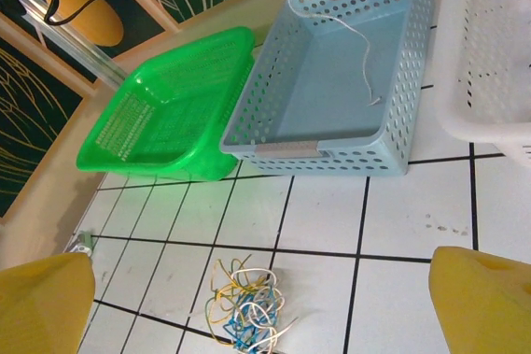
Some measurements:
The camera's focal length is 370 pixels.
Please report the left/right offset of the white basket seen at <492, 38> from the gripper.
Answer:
22.5 cm to the right
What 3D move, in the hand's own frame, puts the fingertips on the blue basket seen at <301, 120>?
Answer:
6.7 cm to the right, 13.9 cm down and 39.8 cm forward
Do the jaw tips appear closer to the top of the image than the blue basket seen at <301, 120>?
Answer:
no
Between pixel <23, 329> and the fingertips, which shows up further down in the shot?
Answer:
pixel <23, 329>
